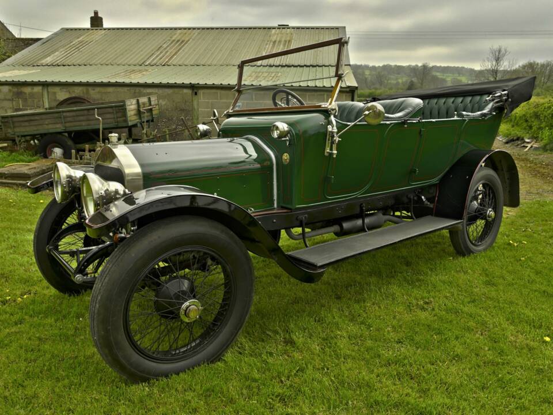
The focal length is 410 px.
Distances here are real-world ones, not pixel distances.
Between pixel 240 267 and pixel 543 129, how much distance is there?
13354mm

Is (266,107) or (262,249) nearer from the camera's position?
(262,249)

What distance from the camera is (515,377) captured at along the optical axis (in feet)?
7.91

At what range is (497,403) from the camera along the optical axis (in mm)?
2223

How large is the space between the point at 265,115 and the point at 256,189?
75cm

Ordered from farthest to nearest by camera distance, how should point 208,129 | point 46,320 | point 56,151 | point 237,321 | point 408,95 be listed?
point 56,151
point 408,95
point 208,129
point 46,320
point 237,321

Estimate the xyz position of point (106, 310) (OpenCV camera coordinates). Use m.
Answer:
(-0.83, 0.51, 2.04)

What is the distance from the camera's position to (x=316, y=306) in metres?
3.28

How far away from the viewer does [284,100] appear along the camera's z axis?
147 inches

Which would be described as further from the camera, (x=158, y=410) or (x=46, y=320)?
(x=46, y=320)

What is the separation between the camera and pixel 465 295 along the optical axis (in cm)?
342

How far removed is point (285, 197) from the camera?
10.1 ft

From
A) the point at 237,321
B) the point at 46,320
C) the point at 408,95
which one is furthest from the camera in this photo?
the point at 408,95

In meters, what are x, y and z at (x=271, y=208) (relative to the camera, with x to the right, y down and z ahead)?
(-0.04, 0.01, 3.06)

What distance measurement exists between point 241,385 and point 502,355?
65.0 inches

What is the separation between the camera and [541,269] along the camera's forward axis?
389cm

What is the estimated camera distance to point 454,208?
161 inches

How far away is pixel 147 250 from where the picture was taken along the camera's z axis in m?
2.12

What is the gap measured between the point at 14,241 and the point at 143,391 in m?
3.30

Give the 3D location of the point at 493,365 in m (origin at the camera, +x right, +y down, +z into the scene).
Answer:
(1.33, 0.97, 2.54)

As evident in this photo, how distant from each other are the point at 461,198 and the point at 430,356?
77.0 inches

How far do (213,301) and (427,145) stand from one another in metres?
2.52
